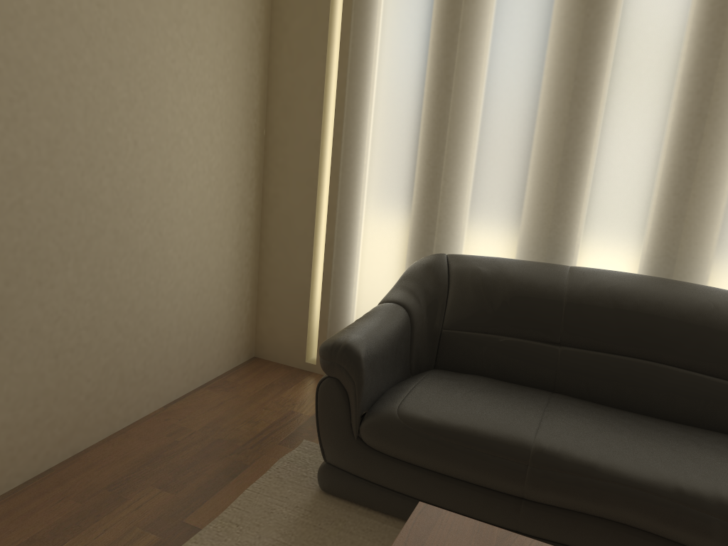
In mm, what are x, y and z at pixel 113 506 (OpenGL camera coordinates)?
(-920, -858, -2315)

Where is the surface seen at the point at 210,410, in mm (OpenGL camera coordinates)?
(-753, -676, -3099)

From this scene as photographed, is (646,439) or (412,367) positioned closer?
(646,439)

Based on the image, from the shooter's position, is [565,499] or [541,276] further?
[541,276]

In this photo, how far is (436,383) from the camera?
8.30 ft

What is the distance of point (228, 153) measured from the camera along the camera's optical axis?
3.22m

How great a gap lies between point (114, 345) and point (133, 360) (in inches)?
6.0

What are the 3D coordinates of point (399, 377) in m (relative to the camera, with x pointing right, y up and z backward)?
(0.15, -0.44, -2.67)

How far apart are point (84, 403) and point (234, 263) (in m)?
1.11

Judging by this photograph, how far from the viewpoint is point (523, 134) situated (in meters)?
2.91

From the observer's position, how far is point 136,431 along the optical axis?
9.34ft

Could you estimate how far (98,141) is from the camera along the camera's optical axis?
96.2 inches

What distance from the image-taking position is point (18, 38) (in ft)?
6.78

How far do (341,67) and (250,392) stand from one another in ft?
5.76

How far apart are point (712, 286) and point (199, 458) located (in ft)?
7.60

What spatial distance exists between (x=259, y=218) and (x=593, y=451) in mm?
2217

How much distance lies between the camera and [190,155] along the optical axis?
295cm

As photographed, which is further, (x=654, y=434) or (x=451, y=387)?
(x=451, y=387)

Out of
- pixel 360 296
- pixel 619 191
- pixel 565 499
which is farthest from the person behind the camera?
pixel 360 296

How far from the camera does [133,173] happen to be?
264 centimetres

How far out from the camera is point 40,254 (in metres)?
2.30

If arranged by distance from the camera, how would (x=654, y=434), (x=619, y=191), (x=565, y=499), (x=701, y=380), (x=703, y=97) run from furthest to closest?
(x=619, y=191), (x=703, y=97), (x=701, y=380), (x=654, y=434), (x=565, y=499)

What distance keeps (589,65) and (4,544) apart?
114 inches
